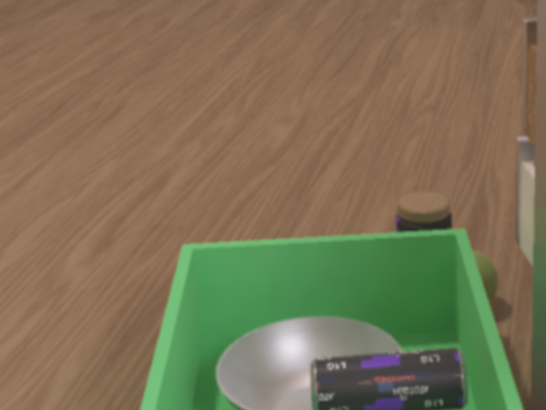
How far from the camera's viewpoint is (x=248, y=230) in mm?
1455

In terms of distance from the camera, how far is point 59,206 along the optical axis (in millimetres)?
1579

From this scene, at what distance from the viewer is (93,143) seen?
181.7cm

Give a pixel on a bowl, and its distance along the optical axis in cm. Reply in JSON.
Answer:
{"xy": [282, 371], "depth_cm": 109.8}

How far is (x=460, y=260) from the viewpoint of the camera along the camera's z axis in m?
1.087

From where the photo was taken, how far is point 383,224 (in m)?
1.441

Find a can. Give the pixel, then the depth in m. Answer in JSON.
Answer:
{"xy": [388, 383], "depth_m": 0.915}

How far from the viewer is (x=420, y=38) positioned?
2.305 meters

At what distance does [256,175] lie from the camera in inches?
64.32

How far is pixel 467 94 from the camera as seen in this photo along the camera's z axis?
6.312 ft
